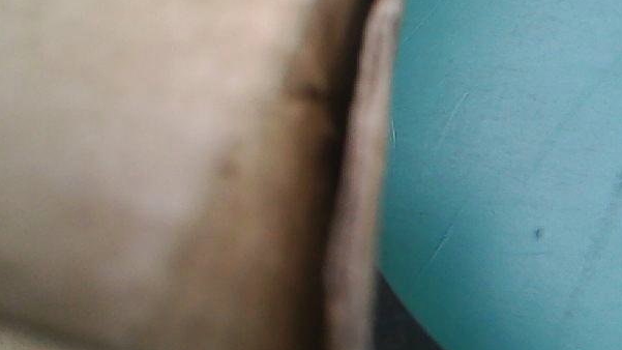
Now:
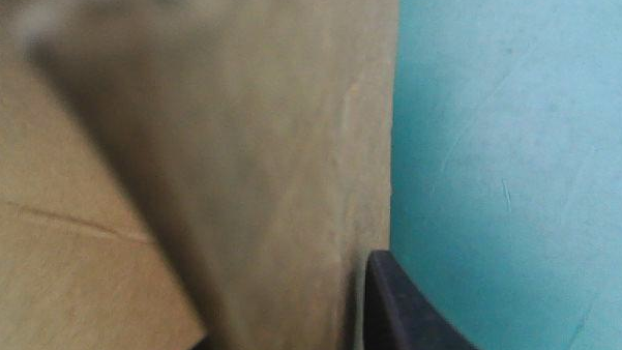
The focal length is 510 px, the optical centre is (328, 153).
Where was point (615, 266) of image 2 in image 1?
[491, 189]
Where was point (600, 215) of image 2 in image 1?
[482, 147]
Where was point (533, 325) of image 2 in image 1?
[418, 239]
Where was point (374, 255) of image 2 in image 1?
on the gripper
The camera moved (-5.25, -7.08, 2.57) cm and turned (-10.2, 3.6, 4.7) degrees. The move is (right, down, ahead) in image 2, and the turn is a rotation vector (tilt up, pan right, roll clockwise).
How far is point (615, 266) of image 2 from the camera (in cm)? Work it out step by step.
Same point in image 1: (491, 189)
Lens distortion: small
Corrected for the turn = (491, 189) rotated by (10.2, -3.6, -4.7) degrees = (456, 86)
Disparity in y = 86 - 266 = -180 px
Pixels from centre = 86 - 153 = -67 px
Depth = (focal length * move down - pixels from centre * move ahead) / disparity = (510 * (-7.08) - (-67) * 2.57) / (-180) = (-3610.8 - (-172.19)) / (-180) = -3438.61 / (-180) = 19.1 cm
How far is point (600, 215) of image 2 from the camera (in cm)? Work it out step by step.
Same point in image 1: (482, 147)
Lens distortion: small
Corrected for the turn = (482, 147) rotated by (10.2, -3.6, -4.7) degrees = (446, 45)
Disparity in y = 45 - 215 = -170 px
Pixels from centre = 45 - 153 = -108 px
Depth = (focal length * move down - pixels from centre * move ahead) / disparity = (510 * (-7.08) - (-108) * 2.57) / (-170) = (-3610.8 - (-277.56)) / (-170) = -3333.24 / (-170) = 19.6 cm
